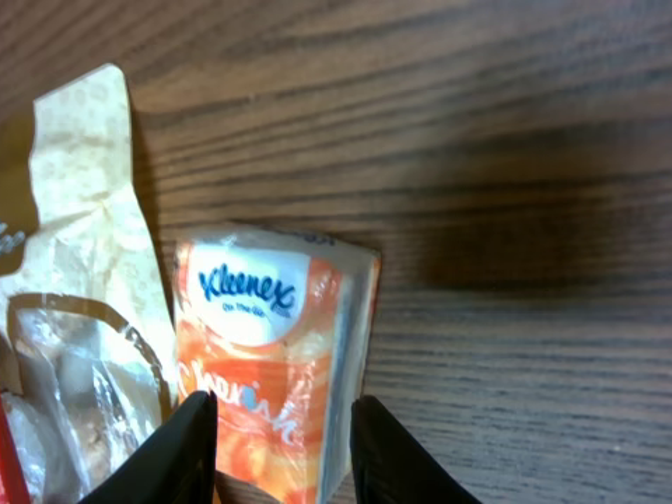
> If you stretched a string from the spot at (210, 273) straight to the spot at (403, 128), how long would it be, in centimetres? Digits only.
6.3
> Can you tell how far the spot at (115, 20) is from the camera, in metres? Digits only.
0.142
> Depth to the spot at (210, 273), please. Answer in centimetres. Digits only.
11.9
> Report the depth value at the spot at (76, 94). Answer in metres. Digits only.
0.151
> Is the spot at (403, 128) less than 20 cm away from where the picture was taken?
yes
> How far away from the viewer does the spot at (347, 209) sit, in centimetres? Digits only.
12.8
